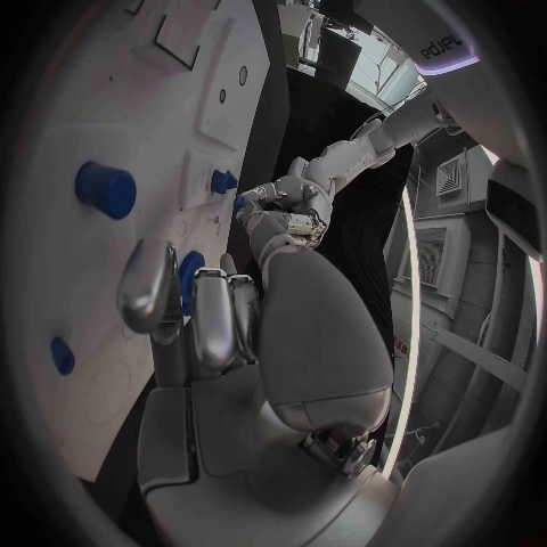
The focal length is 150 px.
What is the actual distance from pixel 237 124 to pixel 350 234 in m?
1.142

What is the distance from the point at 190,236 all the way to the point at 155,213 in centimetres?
7.1

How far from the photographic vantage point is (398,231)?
1.860m

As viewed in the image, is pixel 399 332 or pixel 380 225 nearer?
pixel 380 225

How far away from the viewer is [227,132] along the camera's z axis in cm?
16.3

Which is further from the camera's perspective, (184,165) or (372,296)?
(372,296)

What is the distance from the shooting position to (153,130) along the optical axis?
0.074 metres

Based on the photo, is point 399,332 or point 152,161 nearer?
point 152,161

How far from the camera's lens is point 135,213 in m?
0.087

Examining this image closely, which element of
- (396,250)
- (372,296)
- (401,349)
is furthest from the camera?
(396,250)

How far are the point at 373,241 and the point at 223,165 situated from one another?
1377 mm

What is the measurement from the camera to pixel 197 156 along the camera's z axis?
129mm

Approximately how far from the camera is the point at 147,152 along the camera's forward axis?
0.078 meters

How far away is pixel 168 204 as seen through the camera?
12.2cm

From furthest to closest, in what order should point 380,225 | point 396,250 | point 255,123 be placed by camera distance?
1. point 396,250
2. point 380,225
3. point 255,123

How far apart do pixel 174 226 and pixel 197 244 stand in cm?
6.2

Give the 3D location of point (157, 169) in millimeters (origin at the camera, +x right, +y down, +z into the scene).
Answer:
(-91, -68, 94)

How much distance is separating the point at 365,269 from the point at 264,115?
1.067 metres

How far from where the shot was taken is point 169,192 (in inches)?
4.63

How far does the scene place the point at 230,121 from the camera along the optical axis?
0.518 ft

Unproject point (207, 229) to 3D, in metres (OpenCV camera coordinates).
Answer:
(-0.094, -0.053, 0.221)

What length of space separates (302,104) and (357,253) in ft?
3.540

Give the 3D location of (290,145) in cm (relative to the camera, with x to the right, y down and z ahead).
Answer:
(16.6, -81.9, 106.0)
